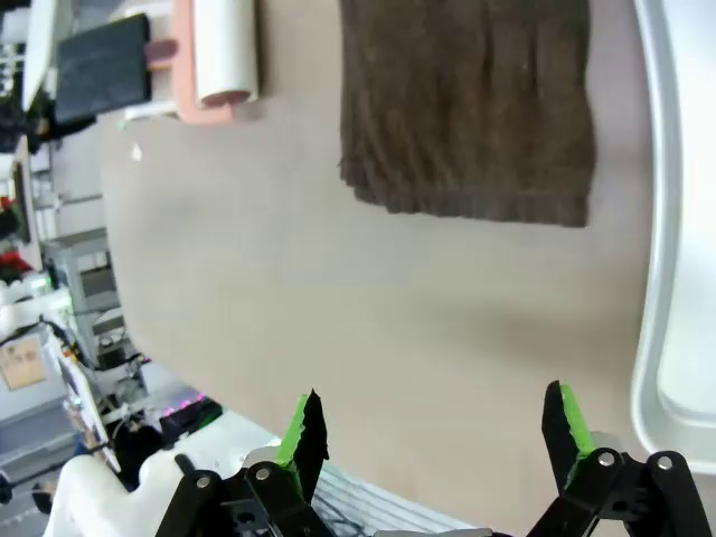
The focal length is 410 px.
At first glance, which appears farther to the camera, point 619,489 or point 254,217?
point 254,217

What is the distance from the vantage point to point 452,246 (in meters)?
0.24

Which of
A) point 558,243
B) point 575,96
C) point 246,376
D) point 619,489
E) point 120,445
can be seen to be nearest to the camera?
point 619,489

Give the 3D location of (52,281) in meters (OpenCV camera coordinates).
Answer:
(-1.599, 0.002, 1.771)

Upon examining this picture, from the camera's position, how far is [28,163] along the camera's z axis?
1.31m

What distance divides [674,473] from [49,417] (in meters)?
5.39

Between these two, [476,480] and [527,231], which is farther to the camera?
[476,480]

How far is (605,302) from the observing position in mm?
190

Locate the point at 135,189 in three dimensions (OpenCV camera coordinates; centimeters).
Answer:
(-30.3, -12.8, 50.9)

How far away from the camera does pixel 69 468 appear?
503 millimetres

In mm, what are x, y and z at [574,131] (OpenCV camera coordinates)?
(110, -74, 172)

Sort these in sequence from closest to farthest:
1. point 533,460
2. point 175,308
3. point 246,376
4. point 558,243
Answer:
1. point 558,243
2. point 533,460
3. point 246,376
4. point 175,308

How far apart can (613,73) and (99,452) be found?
2.41m

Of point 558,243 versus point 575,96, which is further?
point 558,243

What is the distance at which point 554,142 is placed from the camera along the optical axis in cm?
17.9

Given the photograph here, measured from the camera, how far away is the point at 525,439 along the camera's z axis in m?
0.24

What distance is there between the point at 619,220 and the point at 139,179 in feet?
1.79

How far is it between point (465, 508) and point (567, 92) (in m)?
0.30

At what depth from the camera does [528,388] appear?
0.23 meters

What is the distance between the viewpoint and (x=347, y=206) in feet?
0.93

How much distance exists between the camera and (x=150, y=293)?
21.90 inches

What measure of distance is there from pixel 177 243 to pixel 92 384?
5.882 ft

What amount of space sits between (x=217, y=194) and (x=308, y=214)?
4.98 inches
